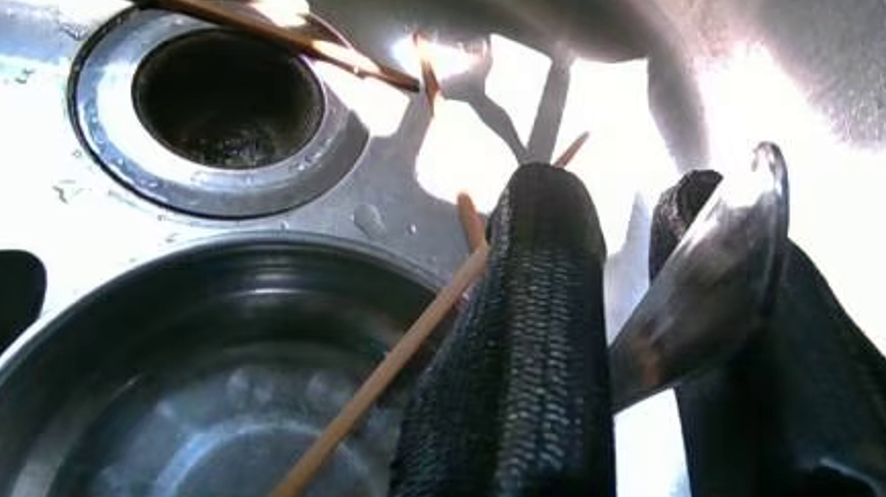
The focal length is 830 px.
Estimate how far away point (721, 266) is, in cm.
7.2
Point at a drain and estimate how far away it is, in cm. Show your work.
Position in the image: (203, 117)
Edge pixels: (74, 77), (350, 169)
Span in the image = sqrt((350 - 74)^2 + (169 - 77)^2) = 291 px
True span ≈ 10.8 cm
Depth = focal length * true span / span in the image = 830 * 10.8 / 291 = 30.8 cm
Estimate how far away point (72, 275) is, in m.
0.271
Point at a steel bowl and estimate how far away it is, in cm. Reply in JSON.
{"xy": [134, 426], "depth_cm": 24.4}
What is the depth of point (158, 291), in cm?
25.4
